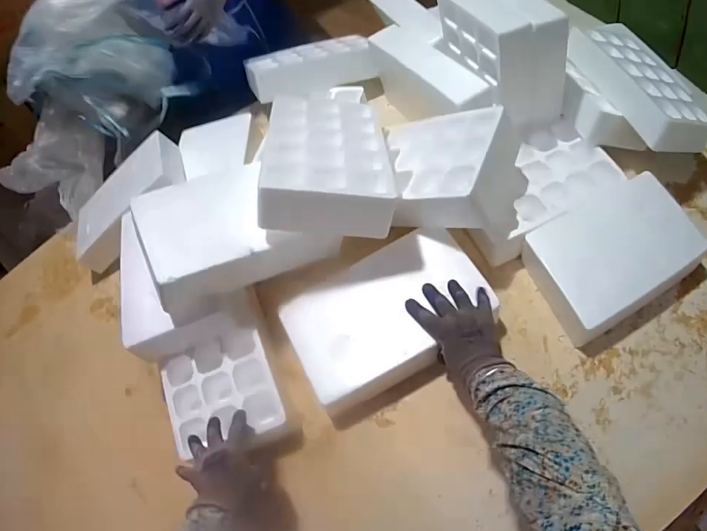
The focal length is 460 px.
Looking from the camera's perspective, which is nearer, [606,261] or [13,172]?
[606,261]

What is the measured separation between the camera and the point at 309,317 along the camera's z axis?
683 millimetres

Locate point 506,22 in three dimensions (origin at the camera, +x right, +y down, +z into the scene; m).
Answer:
(0.242, -0.373, 0.600)

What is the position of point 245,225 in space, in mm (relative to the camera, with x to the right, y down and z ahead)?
(-152, -57, 633)

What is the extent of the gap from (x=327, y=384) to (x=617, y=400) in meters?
0.436

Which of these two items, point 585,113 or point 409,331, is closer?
point 409,331

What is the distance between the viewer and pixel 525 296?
27.34 inches

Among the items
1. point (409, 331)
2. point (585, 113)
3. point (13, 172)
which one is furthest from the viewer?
point (13, 172)

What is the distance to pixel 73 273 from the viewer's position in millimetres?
952

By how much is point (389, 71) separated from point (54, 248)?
3.102 ft

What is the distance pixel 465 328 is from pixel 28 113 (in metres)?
1.393

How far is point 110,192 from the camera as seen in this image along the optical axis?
2.926ft

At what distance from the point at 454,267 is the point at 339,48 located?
592mm

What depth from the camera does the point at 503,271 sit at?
714 millimetres

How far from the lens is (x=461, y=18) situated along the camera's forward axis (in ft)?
2.185

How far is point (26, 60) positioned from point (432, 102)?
3.076ft

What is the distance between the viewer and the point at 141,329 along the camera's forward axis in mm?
650

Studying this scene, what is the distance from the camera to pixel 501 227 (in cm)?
67.9

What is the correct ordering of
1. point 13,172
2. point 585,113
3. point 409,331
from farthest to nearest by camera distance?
point 13,172 > point 585,113 > point 409,331

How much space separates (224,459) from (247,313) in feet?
0.832

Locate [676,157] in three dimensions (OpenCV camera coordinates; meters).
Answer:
(0.669, -0.226, 0.746)

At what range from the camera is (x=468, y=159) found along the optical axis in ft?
2.027
